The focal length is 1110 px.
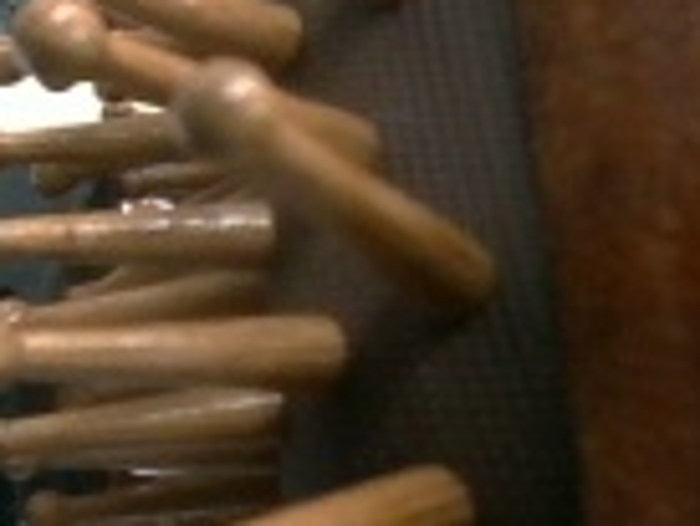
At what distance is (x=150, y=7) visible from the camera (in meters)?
0.08

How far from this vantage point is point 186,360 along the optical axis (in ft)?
0.24

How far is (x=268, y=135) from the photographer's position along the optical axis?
2.57 inches

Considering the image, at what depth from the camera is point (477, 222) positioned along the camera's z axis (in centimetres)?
6.8

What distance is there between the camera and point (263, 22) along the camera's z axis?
8.3 centimetres

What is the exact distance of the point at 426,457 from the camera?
0.07 meters

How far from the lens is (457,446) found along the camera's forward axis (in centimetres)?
6.9

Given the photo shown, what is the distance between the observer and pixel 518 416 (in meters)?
0.07

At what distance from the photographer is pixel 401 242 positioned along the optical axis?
0.219ft

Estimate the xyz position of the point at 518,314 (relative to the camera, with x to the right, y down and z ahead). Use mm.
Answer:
(10, 3, 66)

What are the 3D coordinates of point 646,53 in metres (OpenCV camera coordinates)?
(0.013, -0.009, 0.052)
